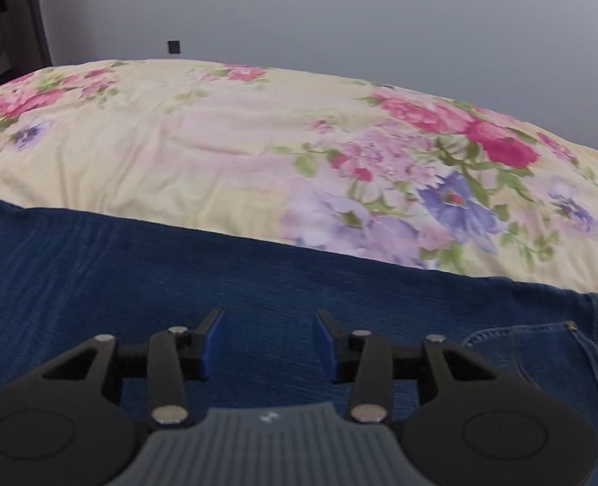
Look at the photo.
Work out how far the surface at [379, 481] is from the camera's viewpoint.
around 4.1 centimetres
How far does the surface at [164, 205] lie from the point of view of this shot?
around 32.5 centimetres
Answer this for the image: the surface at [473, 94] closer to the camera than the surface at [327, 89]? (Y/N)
N
